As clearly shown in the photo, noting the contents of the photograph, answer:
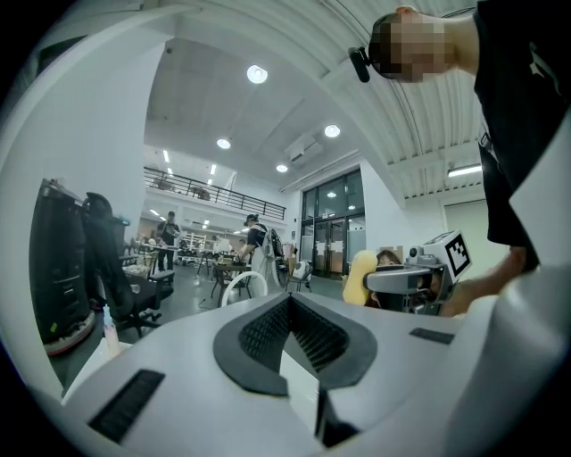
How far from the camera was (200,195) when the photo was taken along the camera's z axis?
5645 mm

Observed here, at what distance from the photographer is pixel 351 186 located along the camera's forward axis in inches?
205.23

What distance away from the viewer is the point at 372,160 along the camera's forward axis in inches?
68.74

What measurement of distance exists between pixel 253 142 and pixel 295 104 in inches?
101.43

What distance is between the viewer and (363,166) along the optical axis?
4.41 meters

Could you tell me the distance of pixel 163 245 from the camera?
193.9cm

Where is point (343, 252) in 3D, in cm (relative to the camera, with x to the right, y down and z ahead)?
(221.1, 99.5, 495.1)

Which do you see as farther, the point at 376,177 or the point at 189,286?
the point at 376,177

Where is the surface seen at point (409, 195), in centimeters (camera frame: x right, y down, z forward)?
(344.6, -86.1, 295.2)

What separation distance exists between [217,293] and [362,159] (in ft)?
20.24

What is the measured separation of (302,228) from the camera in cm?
696.9

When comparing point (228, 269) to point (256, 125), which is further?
point (256, 125)

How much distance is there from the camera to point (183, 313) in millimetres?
1294

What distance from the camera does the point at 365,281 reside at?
0.548 ft

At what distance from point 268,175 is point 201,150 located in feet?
12.23

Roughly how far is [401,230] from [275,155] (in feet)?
20.07

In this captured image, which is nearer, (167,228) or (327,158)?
(167,228)

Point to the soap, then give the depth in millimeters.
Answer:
(361,278), 175 millimeters
